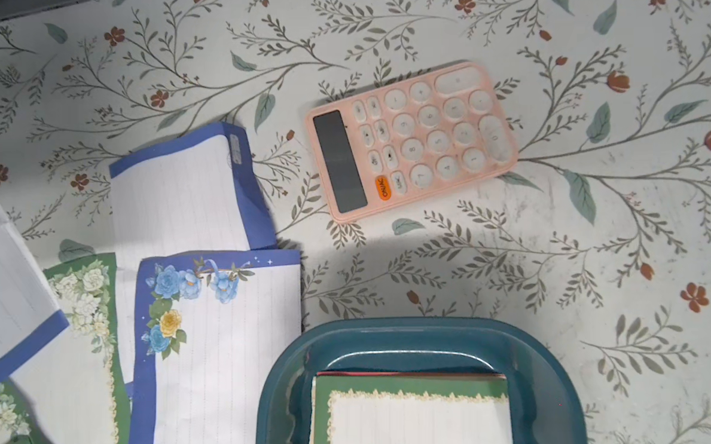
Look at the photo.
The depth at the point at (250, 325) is 10.9 inches.
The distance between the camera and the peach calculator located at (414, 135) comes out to 11.7 inches.
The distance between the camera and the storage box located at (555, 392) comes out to 8.1 inches.
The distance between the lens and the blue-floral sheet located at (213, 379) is 10.6 inches.
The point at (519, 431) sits 9.7 inches from the camera.
